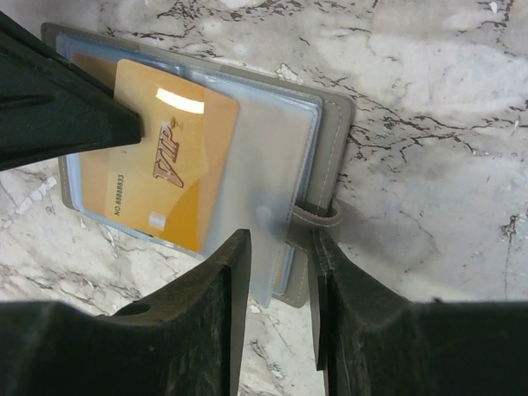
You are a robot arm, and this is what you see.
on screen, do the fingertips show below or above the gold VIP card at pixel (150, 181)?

below

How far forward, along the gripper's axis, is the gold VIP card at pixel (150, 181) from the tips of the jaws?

3.8 cm

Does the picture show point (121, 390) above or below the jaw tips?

below

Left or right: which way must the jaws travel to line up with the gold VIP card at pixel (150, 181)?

left

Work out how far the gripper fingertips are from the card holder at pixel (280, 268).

3.5 cm

